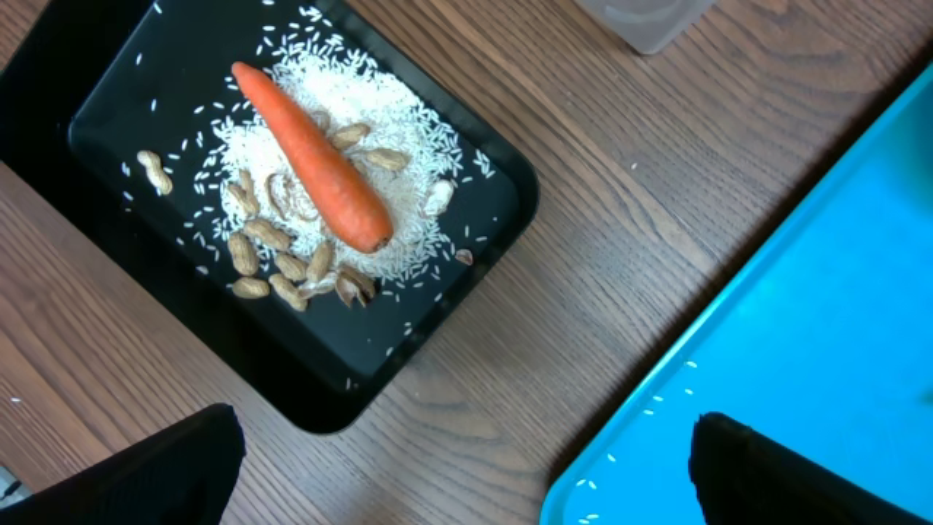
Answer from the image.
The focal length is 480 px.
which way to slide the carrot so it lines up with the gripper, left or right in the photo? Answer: right
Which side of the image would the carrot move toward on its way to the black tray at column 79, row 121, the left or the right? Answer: left
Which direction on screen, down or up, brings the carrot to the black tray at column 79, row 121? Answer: up
